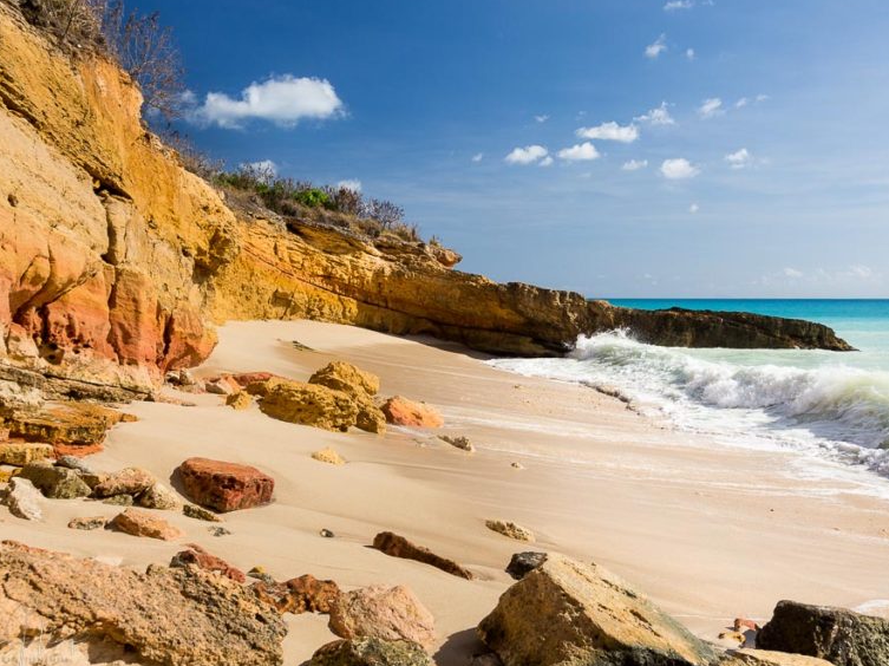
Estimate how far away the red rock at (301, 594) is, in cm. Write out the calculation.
Opposite edges: (253, 590), (341, 590)
Physical size ≈ 35.5 cm
Size in the image = 341 − 253 = 88 px
Focal length ≈ 640 px
Depth = focal length × physical size / size in the image = 640 × 35.5 / 88 = 258.2 cm
